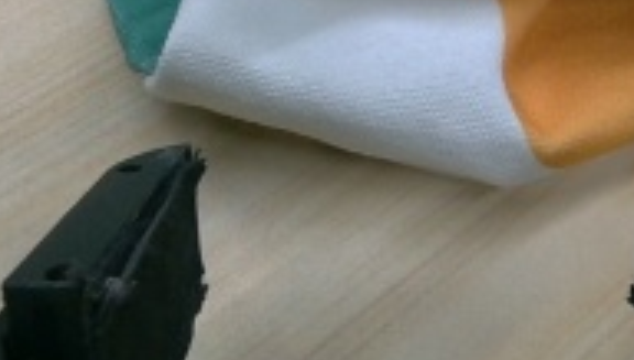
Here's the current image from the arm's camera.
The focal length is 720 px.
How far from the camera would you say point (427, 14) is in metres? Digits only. 0.12
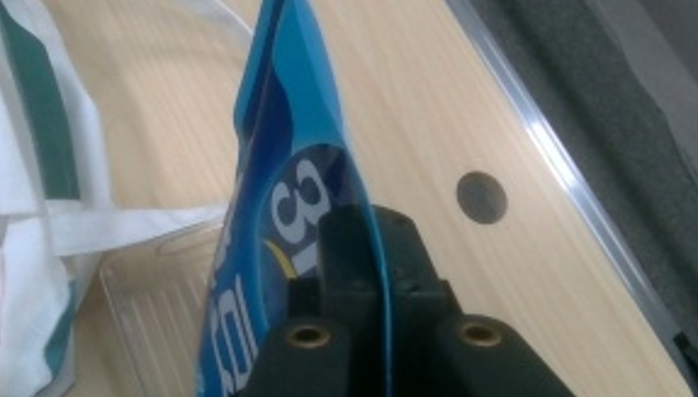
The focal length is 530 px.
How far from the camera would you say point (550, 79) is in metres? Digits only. 1.43
